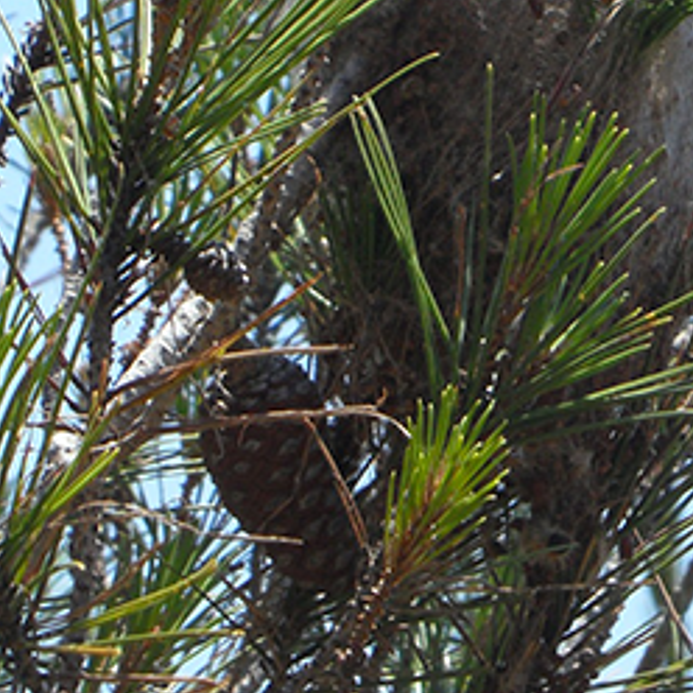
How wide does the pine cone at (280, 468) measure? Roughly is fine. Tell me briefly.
Probably around 4 cm.
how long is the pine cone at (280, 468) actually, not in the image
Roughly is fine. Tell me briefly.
It comes to about 8 cm.
